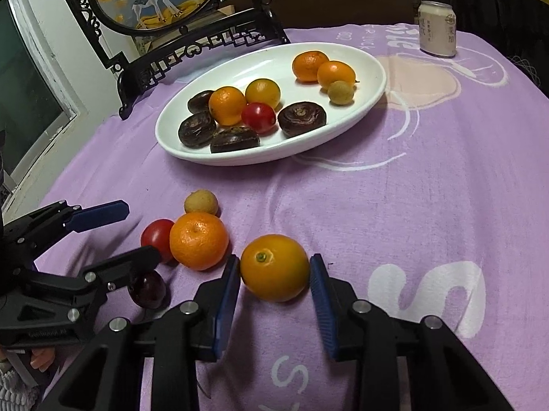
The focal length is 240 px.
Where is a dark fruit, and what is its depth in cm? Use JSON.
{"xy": [298, 119], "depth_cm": 18.6}
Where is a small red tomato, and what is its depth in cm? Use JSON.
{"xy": [258, 115], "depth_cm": 20.2}
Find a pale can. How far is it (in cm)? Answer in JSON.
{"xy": [438, 29], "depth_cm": 23.5}
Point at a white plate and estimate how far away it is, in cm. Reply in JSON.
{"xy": [273, 61], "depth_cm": 31.6}
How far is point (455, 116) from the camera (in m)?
0.175
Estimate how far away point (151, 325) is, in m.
0.069
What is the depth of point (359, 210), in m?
0.151
